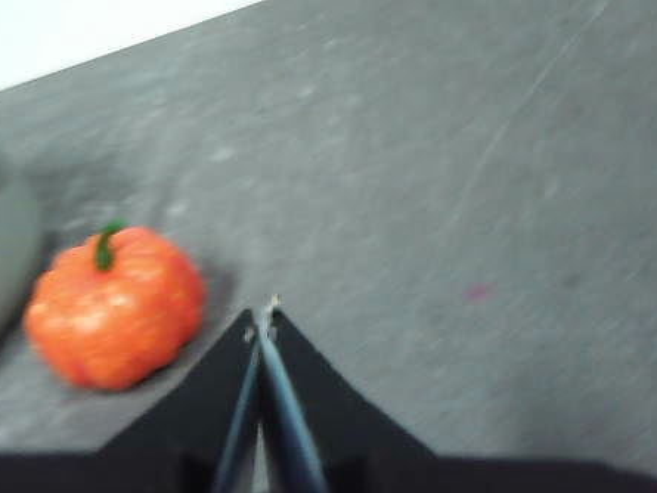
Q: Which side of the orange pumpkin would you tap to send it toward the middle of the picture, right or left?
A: left
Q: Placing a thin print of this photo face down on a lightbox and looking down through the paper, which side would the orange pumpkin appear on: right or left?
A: right
